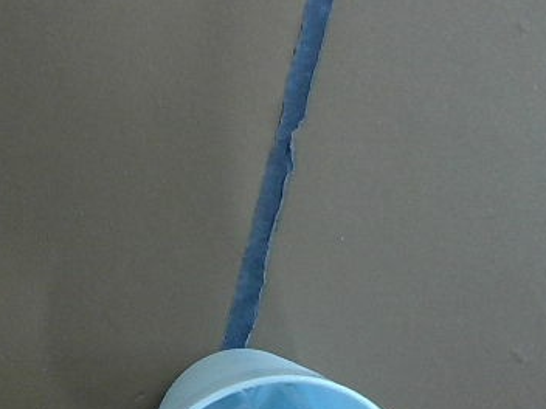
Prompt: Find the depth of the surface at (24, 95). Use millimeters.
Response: 244 mm

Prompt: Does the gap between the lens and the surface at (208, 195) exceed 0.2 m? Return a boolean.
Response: True

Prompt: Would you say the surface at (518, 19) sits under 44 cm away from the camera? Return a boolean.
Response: True

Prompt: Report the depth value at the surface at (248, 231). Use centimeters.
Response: 25.6 cm

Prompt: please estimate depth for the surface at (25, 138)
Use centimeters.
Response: 24.4 cm

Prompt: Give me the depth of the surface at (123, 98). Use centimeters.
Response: 24.9 cm

